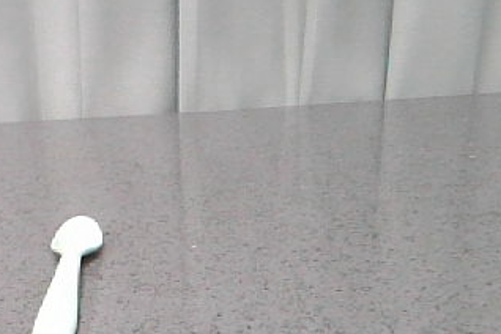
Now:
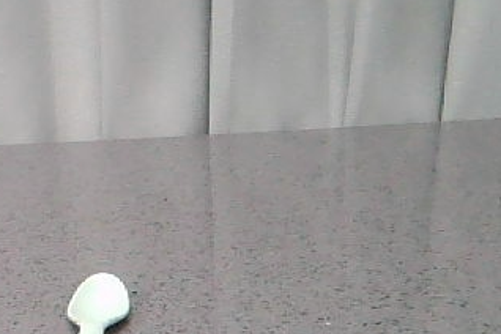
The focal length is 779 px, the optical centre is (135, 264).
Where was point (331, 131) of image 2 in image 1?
[285, 109]
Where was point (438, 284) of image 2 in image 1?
[359, 222]
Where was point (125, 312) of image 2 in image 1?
[99, 245]
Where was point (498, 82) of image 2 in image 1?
[434, 65]
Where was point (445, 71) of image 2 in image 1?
[387, 55]
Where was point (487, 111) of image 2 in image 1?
[425, 90]
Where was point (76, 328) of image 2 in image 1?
[58, 257]
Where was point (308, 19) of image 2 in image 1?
[264, 9]
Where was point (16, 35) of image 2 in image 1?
[3, 24]
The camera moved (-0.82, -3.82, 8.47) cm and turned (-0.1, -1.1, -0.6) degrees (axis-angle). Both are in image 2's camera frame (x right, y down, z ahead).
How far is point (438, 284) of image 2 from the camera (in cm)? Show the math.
Same point in image 1: (359, 222)
Lens distortion: small
Corrected for the turn = (359, 222) rotated by (0.1, 1.1, 0.6) degrees = (376, 223)
Disparity in x = 376 − 438 = -62 px
Pixels from centre = 376 − 135 = 241 px
Depth = (focal length × move right − pixels from centre × move ahead) / disparity = (779 × (-0.82) − 241 × 8.47) / (-62) = (-638.78 − 2041.27) / (-62) = -2680.05 / (-62) = 43.2 cm
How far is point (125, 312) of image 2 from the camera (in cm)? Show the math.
Same point in image 1: (99, 245)
Lens distortion: small
Corrected for the turn = (99, 245) rotated by (0.1, 1.1, 0.6) degrees = (114, 243)
Disparity in y = 243 − 312 = -69 px
Pixels from centre = 243 − 264 = -21 px
Depth = (focal length × move down − pixels from centre × move ahead) / disparity = (779 × (-3.82) − (-21) × 8.47) / (-69) = (-2975.78 − (-177.87)) / (-69) = -2797.91 / (-69) = 40.5 cm
